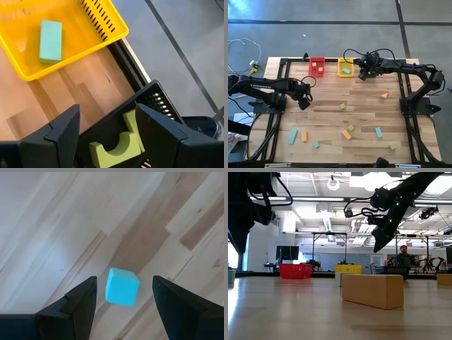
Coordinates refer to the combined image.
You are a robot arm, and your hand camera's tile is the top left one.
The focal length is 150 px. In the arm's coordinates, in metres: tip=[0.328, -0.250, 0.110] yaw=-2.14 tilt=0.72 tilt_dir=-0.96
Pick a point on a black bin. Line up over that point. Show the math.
Black bin: at (153, 101)
Going straight down, the gripper lands at: (76, 120)
Gap right in the picture ≈ 0.108 m
Gap up in the picture ≈ 0.029 m
Picture right, in the arm's axes = (cos(yaw), sin(yaw)) = (cos(-2.14), sin(-2.14)) = (-0.539, -0.842)
Picture up, in the arm's axes = (-sin(yaw), cos(yaw)) = (0.842, -0.539)
Move = gap right × picture right + gap up × picture up = 0.108 × (-0.539, -0.842) + 0.029 × (0.842, -0.539) = (-0.034, -0.107) m
New position = tip + move = (0.328, -0.250) + (-0.034, -0.107) = (0.294, -0.357) m
Length of the move = √((-0.034)² + (-0.107)²) = 0.112 m
Already lined up (within 0.02 m)? 0.112 ≥ 0.02, so no
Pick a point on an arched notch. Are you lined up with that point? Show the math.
Arched notch: at (113, 143)
Going straight down, the gripper lands at: (76, 120)
Gap right in the picture ≈ 0.057 m
Gap up in the picture ≈ -0.031 m
Picture right, in the arm's axes = (cos(yaw), sin(yaw)) = (cos(-2.14), sin(-2.14)) = (-0.539, -0.842)
Picture up, in the arm's axes = (-sin(yaw), cos(yaw)) = (0.842, -0.539)
Move = gap right × picture right + gap up × picture up = 0.057 × (-0.539, -0.842) + (-0.031) × (0.842, -0.539) = (-0.057, -0.031) m
New position = tip + move = (0.328, -0.250) + (-0.057, -0.031) = (0.271, -0.281) m
Length of the move = √((-0.057)² + (-0.031)²) = 0.065 m
Lined up (within 0.02 m)? 0.065 ≥ 0.02, so no
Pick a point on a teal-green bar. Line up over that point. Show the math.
Teal-green bar: at (50, 40)
Going straight down, the gripper lands at: (76, 120)
Gap right in the picture ≈ -0.046 m
Gap up in the picture ≈ 0.106 m
Picture right, in the arm's axes = (cos(yaw), sin(yaw)) = (cos(-2.14), sin(-2.14)) = (-0.539, -0.842)
Picture up, in the arm's axes = (-sin(yaw), cos(yaw)) = (0.842, -0.539)
Move = gap right × picture right + gap up × picture up = -0.046 × (-0.539, -0.842) + 0.106 × (0.842, -0.539) = (0.114, -0.018) m
New position = tip + move = (0.328, -0.250) + (0.114, -0.018) = (0.442, -0.268) m
Length of the move = √(0.114² + (-0.018)²) = 0.115 m
Already lined up (within 0.02 m)? 0.115 ≥ 0.02, so no
